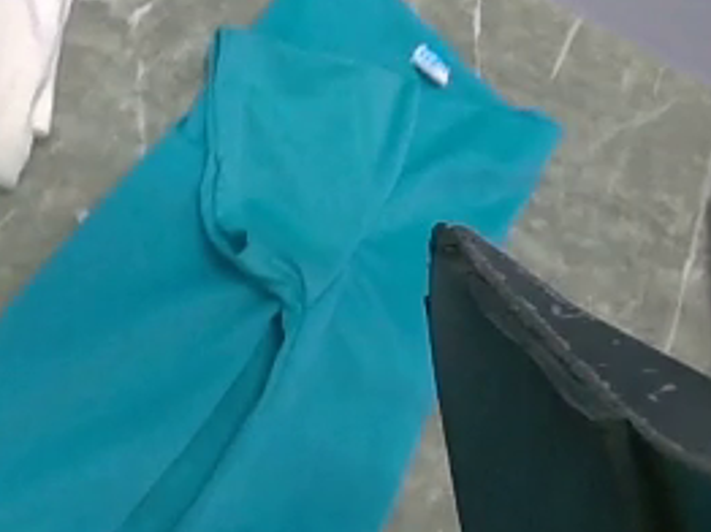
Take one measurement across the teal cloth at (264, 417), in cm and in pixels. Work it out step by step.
Physical size ≈ 21.5 cm
Edges: (15, 302), (400, 480)
Size in the image = sqrt((400 - 15)^2 + (480 - 302)^2) = 424 px
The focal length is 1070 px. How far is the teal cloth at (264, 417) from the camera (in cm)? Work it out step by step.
Distance = focal length * physical size / size in the image = 1070 * 21.5 / 424 = 54.3 cm
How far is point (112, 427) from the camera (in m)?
0.486
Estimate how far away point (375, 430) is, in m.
0.542
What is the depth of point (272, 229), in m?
0.552
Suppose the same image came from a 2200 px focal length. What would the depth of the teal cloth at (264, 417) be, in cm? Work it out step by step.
Distance = focal length * physical size / size in the image = 2200 * 21.5 / 424 = 111.6 cm
